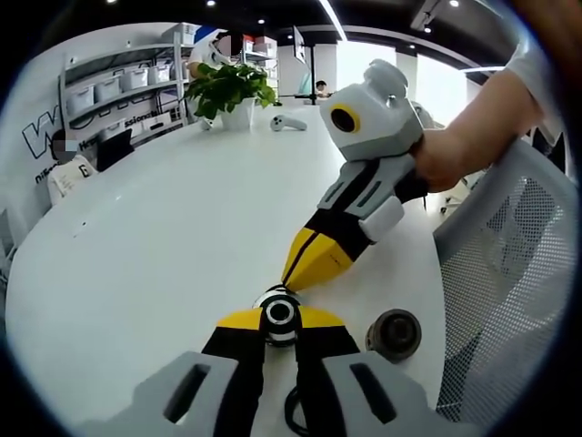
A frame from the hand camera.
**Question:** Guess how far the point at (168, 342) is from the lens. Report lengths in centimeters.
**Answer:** approximately 11.1 cm

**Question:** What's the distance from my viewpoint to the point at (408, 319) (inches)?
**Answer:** approximately 4.3 in

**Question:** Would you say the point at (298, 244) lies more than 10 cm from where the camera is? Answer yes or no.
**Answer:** yes

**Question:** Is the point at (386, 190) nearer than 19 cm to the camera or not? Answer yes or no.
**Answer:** yes

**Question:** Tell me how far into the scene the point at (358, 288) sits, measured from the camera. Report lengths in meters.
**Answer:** approximately 0.157 m

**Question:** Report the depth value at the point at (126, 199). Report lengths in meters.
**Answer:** approximately 0.294 m

